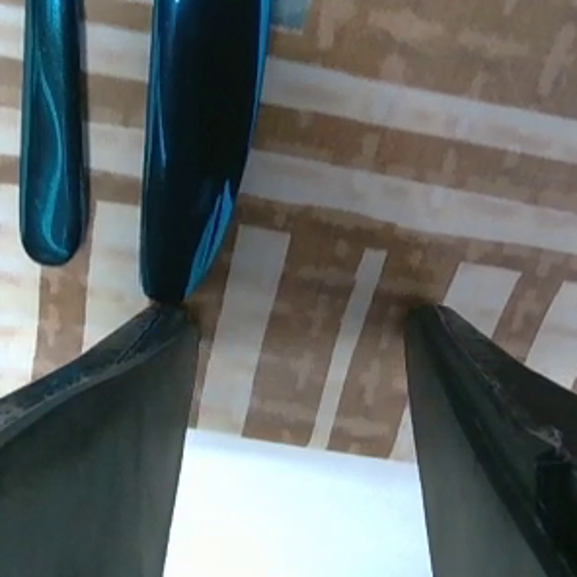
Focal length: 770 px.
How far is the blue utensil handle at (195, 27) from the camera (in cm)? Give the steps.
Physical size ≈ 1.7 cm
Edges: (152, 24), (267, 32)
Size in the image = √((267 - 152)² + (32 - 24)²) = 115 px
Depth = focal length · physical size / size in the image = 770 · 1.7 / 115 = 11.4 cm
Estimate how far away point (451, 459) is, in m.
0.104
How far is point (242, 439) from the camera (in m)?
0.165
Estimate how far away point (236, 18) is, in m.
0.113
